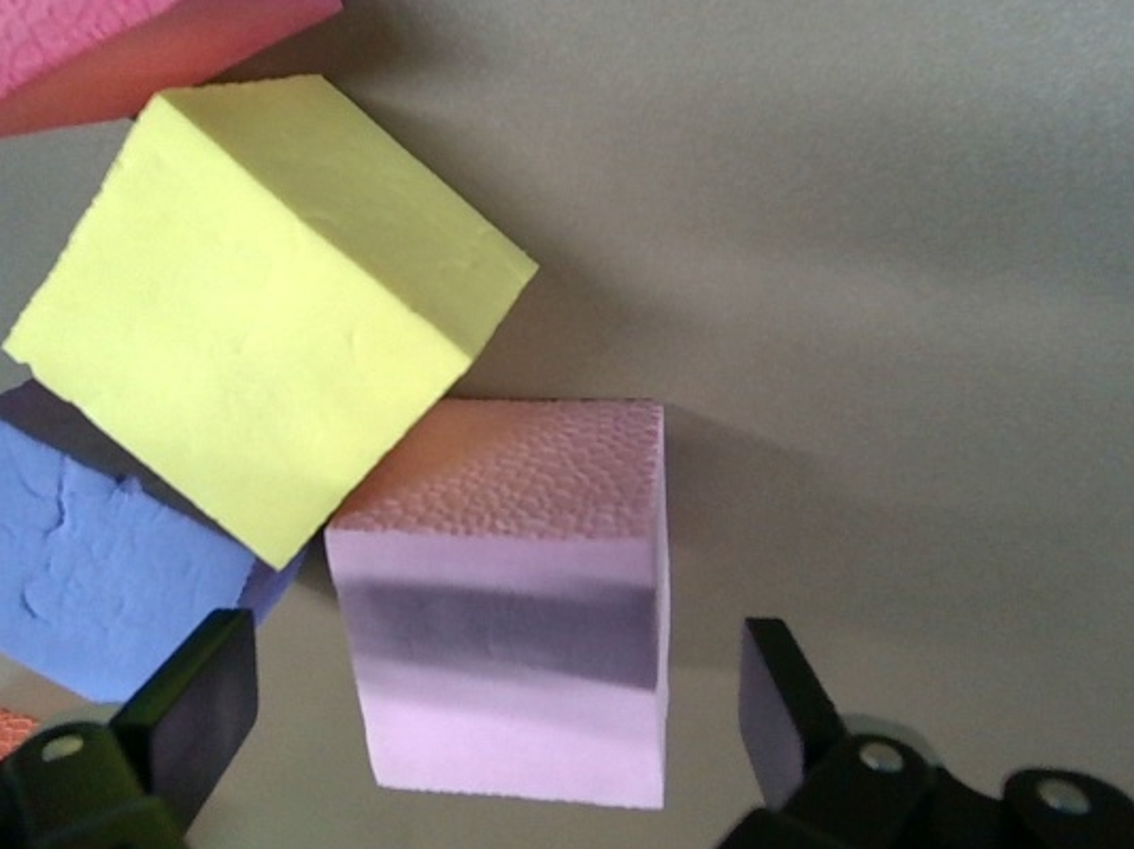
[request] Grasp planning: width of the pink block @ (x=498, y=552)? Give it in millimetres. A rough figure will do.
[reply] 60
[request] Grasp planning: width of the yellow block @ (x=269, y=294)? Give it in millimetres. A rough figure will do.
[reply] 62
